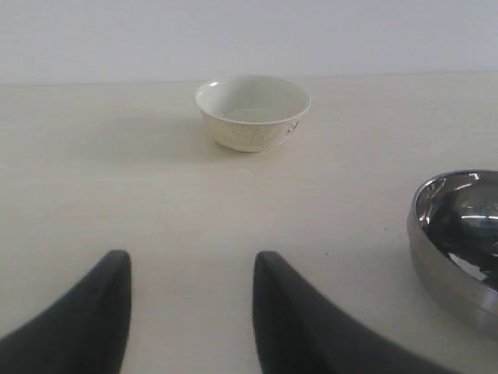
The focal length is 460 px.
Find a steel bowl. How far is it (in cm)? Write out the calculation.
Position in the image: (453, 214)
Edge pixels: (452, 172), (452, 314)
Apparent span = 314 − 172 = 142 px
Real span ≈ 10.0 cm
Distance = focal length × real span ÷ apparent span = 460 × 10.0 ÷ 142 = 32.4 cm
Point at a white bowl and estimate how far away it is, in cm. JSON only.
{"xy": [252, 113], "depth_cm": 56.4}
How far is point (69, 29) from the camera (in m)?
0.62
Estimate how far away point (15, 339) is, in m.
0.07
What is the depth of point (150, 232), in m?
0.40
